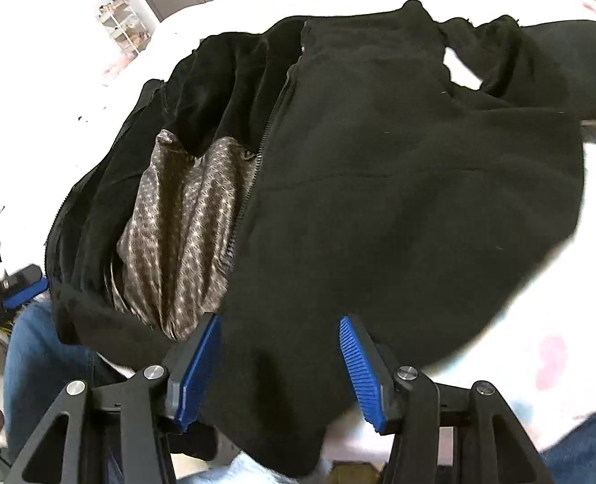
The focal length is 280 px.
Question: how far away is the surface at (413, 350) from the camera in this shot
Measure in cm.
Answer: 12.5 cm

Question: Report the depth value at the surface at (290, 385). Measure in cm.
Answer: 12.9 cm

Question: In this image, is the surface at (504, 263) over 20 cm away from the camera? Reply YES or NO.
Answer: NO

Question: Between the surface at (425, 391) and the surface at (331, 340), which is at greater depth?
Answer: the surface at (331, 340)

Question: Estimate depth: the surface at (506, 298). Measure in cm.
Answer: 12.2 cm

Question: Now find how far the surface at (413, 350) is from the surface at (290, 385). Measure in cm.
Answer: 6.6 cm

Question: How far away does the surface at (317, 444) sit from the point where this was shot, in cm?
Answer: 11.7 cm

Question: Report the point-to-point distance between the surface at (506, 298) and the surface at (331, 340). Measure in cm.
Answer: 10.3 cm

